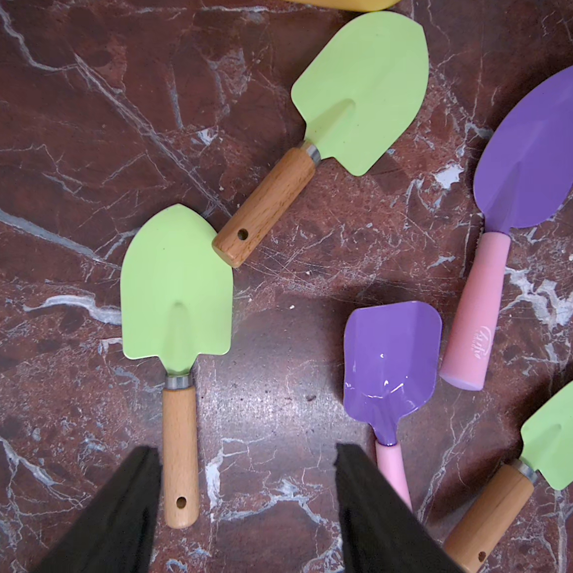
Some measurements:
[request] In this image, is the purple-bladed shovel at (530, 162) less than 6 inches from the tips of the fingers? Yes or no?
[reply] no
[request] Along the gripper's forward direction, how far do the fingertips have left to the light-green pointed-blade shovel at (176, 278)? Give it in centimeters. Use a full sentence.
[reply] The forward offset of the light-green pointed-blade shovel at (176, 278) from the gripper's fingertips along the approach axis is 13.7 centimeters.
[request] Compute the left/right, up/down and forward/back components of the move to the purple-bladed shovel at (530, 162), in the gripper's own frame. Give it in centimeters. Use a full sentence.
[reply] In the end effector's frame, the offset from the fingertips to the purple-bladed shovel at (530, 162) is 20.1 centimeters to the right, 4.8 centimeters up and 18.1 centimeters forward.
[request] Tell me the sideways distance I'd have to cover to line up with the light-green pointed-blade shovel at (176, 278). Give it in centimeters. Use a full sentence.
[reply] Lining my fingers up with the light-green pointed-blade shovel at (176, 278) takes a sideways move of 4.6 centimeters to the left.
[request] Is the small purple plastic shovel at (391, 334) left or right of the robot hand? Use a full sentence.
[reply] Horizontally, the small purple plastic shovel at (391, 334) is offset from the gripper to the right.
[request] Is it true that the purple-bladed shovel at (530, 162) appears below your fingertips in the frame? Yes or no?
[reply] No.
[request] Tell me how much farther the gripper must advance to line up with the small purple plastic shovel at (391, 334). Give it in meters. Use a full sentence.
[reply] The forward offset of the small purple plastic shovel at (391, 334) from the gripper's fingertips along the approach axis is 0.123 meters.
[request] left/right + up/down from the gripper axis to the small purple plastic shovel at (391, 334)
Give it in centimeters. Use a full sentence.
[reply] Aligning the claw with the small purple plastic shovel at (391, 334) in the gripper frame takes 10.0 centimeters to the right and 4.9 centimeters down.
